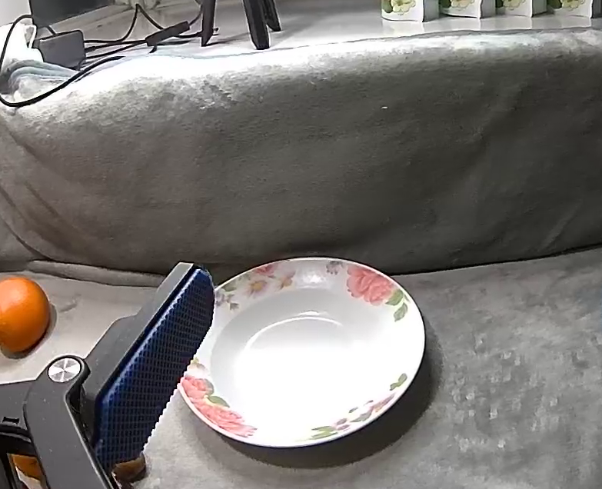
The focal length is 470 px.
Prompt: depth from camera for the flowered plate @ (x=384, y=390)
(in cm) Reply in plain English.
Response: The flowered plate @ (x=384, y=390) has a depth from the camera of 29.2 centimeters.

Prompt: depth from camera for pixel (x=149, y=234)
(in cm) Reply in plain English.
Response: Pixel (x=149, y=234) has a depth from the camera of 41.9 centimeters.

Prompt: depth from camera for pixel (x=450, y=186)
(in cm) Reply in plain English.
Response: Pixel (x=450, y=186) has a depth from the camera of 36.0 centimeters.

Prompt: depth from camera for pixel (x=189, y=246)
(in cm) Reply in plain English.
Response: Pixel (x=189, y=246) has a depth from the camera of 41.8 centimeters.

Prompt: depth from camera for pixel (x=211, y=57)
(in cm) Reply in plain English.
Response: Pixel (x=211, y=57) has a depth from the camera of 36.3 centimeters.

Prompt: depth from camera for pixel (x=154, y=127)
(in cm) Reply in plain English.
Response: Pixel (x=154, y=127) has a depth from the camera of 35.6 centimeters.

